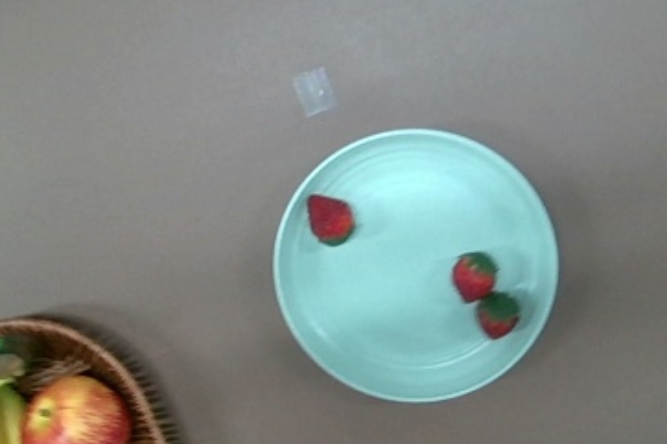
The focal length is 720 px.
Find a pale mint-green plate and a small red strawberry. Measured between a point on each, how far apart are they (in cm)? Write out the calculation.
Pale mint-green plate: pixel (371, 306), depth ≈ 53.0 cm
Small red strawberry: pixel (498, 312), depth ≈ 49.7 cm
Offset across the image ≈ 8.7 cm
Depth offset = 53.0 − 49.7 = 3.3 cm
Total distance = √(offset across the image² + depth offset²) = √(8.7² + 3.3²) = 9.3 cm
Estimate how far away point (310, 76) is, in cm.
50.8
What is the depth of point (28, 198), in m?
0.554
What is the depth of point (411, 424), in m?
0.552
